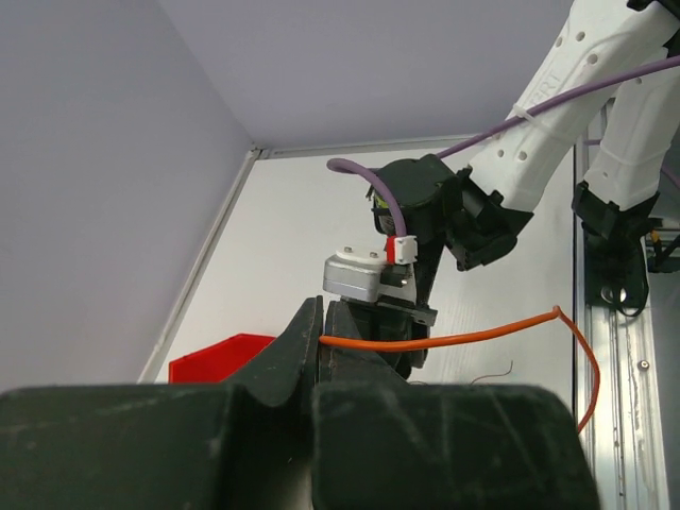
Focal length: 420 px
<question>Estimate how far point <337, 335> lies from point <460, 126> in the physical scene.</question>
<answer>86.8 cm.</answer>
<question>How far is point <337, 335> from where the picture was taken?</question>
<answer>10.5 cm.</answer>
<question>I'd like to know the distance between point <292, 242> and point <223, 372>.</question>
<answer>28.4 cm.</answer>
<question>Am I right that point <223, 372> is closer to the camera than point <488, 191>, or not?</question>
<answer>No.</answer>
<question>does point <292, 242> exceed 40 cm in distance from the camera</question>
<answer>Yes.</answer>
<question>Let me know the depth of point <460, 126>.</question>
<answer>87.9 cm.</answer>
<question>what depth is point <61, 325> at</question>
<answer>67.0 cm.</answer>
